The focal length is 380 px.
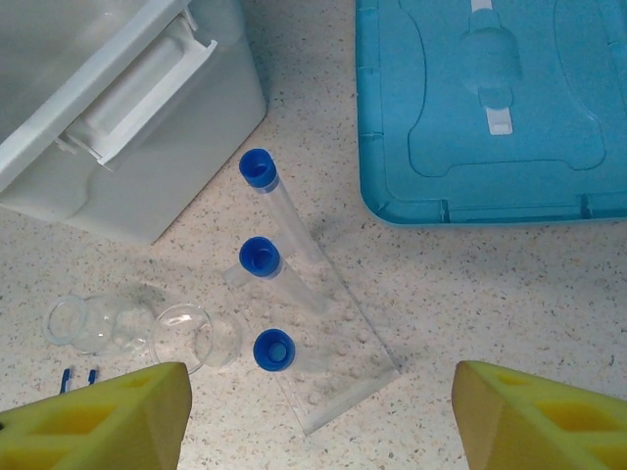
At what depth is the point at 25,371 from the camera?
33.5 centimetres

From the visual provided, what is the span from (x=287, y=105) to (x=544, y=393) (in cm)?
35.4

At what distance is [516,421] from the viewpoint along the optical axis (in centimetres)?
6.5

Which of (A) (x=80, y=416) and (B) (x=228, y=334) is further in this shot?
(B) (x=228, y=334)

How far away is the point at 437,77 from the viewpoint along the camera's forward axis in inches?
13.96

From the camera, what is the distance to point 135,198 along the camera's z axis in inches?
11.76

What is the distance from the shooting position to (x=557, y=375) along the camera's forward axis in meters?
0.268

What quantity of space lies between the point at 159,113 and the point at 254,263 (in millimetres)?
127

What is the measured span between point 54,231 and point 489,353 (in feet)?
1.344

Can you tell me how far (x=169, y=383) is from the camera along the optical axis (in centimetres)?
8.2

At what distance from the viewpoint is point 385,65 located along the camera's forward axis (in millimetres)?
369

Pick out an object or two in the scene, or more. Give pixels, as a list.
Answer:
- clear rack [342, 366]

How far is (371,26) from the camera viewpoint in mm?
387

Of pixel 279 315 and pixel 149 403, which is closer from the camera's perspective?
pixel 149 403

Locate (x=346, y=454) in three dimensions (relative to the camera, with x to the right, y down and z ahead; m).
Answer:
(0.023, 0.156, 0.274)

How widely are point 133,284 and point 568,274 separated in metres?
0.361

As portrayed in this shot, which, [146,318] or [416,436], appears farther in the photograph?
[146,318]

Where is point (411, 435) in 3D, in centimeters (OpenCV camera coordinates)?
(6.9, 14.0, 27.1)
